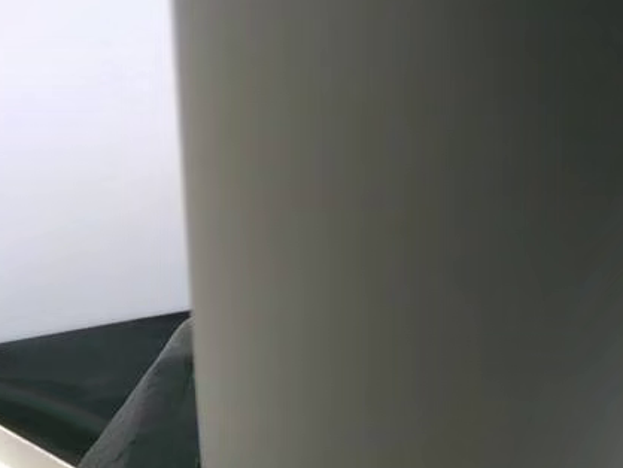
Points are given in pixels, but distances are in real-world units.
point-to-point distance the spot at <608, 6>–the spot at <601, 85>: 0.5 centimeters
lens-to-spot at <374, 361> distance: 4.9 centimeters
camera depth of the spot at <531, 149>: 4.1 centimeters
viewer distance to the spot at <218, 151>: 5.3 centimeters
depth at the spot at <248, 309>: 5.5 centimeters
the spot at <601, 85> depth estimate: 3.9 centimeters
